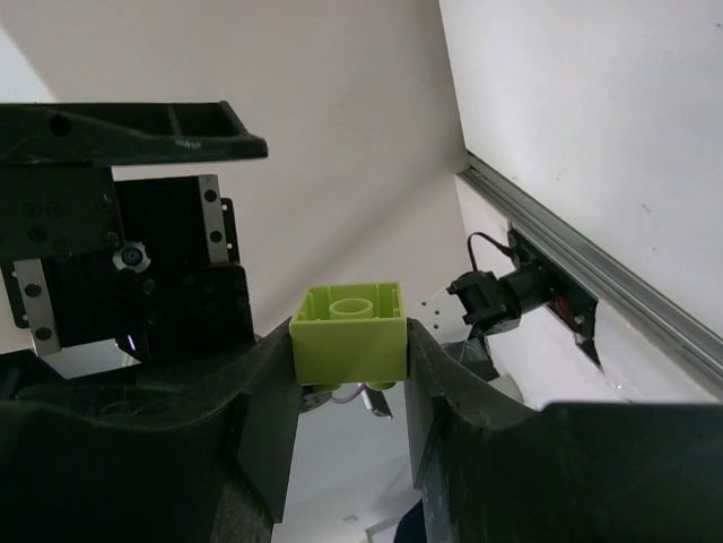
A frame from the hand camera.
Tell which is farther away: the surface at (620, 204) or the surface at (173, 148).

the surface at (620, 204)

Could you estimate how far the surface at (623, 250) is from the camera?

17.7 inches

Is it the surface at (347, 459) or the surface at (693, 303) that's closer to the camera?

the surface at (693, 303)

how much further back is the surface at (254, 69) compared to the surface at (589, 143)

8.7 inches

